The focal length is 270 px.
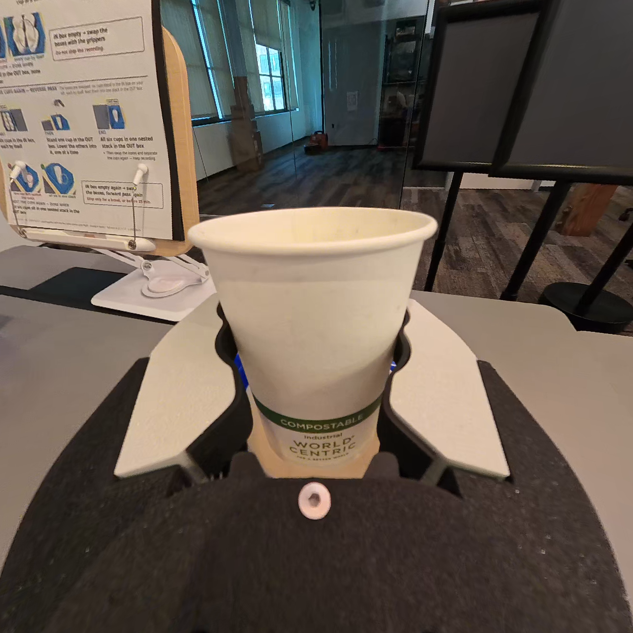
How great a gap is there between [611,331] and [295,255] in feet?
6.274

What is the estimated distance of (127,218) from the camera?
33.3 centimetres

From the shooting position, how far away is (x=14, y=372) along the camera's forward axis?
36.2 centimetres

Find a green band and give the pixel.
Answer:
[322,423]

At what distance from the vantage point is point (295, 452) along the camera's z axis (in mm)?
123

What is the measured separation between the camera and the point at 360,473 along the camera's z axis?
132 mm

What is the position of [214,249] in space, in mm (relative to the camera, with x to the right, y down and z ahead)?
(-28, -18, 73)

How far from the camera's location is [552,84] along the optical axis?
412 mm

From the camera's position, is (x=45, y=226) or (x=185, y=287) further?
(x=185, y=287)

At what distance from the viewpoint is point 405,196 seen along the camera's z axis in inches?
129.04

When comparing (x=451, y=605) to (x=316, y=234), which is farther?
(x=316, y=234)

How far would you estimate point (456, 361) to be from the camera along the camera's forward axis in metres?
0.086

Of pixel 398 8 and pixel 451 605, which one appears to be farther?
pixel 398 8

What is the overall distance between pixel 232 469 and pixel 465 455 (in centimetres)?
5.2

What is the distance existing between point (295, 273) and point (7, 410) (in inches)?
17.92

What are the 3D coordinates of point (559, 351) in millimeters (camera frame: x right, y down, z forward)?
(316, 46, 345)

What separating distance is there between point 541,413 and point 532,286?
1.805m

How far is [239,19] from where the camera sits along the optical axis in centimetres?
432.3
